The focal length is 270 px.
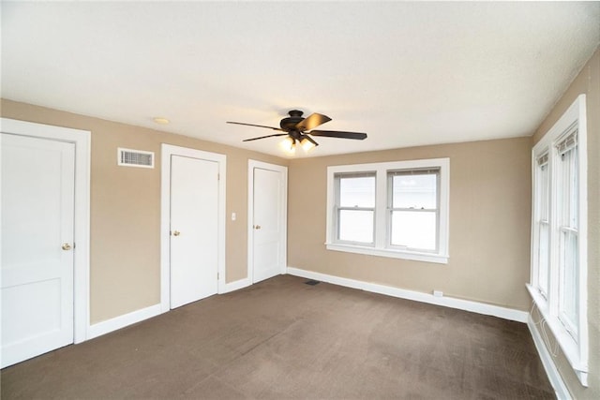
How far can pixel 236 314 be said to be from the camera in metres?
3.46

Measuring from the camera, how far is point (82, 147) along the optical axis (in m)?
2.78

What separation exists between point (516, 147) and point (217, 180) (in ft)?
13.4

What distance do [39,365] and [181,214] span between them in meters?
1.93

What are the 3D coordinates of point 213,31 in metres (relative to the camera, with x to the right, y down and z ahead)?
(-0.45, -0.87, 1.39)

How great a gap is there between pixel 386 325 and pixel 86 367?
9.93ft

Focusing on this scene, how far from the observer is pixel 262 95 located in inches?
86.4

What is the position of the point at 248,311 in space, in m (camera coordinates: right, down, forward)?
(-0.67, 1.47, 3.55)

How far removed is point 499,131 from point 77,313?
5.08 metres

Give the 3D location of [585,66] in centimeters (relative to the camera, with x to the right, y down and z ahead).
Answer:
(176, -82, 166)

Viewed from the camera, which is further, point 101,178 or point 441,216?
point 441,216

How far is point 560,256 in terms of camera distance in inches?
89.0

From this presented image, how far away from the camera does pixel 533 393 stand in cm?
208

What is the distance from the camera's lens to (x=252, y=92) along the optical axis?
214 cm

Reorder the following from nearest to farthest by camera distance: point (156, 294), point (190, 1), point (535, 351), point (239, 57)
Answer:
1. point (190, 1)
2. point (239, 57)
3. point (535, 351)
4. point (156, 294)

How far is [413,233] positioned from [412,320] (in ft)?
4.45

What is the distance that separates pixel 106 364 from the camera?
2.39m

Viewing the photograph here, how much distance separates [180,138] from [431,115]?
10.1 ft

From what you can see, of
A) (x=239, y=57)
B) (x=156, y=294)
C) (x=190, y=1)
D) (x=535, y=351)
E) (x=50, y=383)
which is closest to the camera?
(x=190, y=1)

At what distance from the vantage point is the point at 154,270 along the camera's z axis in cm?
340

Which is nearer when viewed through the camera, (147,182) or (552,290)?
(552,290)

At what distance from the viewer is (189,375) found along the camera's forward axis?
226cm

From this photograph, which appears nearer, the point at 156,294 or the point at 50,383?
the point at 50,383
